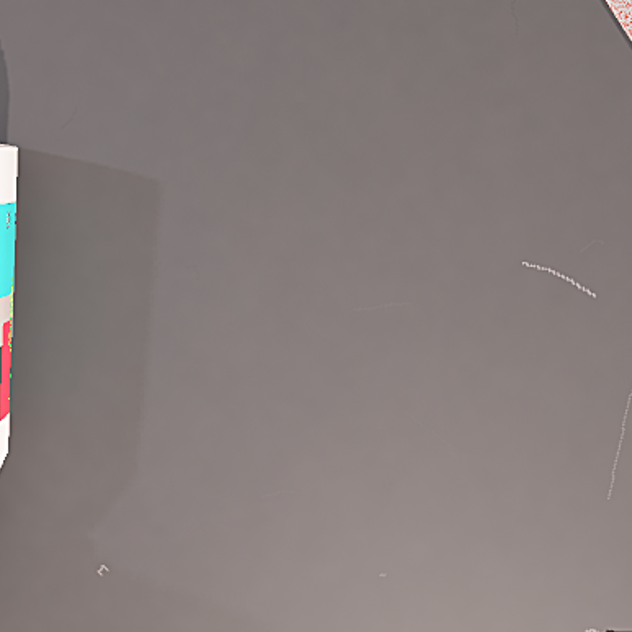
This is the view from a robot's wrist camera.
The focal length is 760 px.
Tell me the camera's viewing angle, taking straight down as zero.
11°
